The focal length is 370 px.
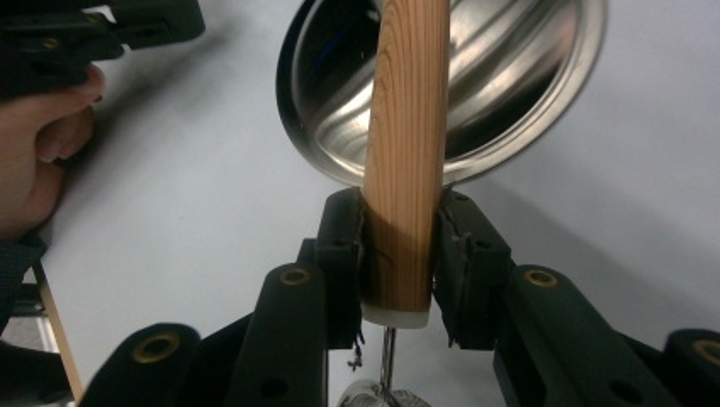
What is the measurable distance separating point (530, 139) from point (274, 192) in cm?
11.4

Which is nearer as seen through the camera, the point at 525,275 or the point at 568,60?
the point at 525,275

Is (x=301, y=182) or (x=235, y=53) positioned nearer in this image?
(x=301, y=182)

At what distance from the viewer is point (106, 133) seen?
25.0 cm

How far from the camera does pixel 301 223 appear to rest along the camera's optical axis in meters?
0.168

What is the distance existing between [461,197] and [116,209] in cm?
21.6

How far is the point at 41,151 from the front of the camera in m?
0.214

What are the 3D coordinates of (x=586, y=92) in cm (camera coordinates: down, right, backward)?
(-4.0, 8.2, -13.3)

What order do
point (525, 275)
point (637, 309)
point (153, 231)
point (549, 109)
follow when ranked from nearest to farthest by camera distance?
point (525, 275), point (637, 309), point (549, 109), point (153, 231)

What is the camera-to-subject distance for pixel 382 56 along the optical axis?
0.315ft

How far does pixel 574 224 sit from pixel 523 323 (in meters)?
0.077

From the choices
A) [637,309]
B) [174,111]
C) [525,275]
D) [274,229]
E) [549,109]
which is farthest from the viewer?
[174,111]

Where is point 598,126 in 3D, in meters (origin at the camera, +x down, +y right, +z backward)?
(-0.027, 0.084, -0.128)

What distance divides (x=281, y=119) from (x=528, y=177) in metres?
0.118

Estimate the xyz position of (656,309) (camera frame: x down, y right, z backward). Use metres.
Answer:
(0.032, 0.088, -0.109)

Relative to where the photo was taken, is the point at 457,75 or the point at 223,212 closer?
the point at 457,75

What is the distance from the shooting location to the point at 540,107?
134 millimetres

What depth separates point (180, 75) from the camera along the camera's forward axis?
23.3cm

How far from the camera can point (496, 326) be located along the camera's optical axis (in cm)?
7.4

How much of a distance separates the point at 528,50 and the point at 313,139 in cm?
9.8

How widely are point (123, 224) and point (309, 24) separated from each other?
0.158m

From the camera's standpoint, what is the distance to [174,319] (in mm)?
183

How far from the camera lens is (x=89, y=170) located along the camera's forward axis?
246 mm
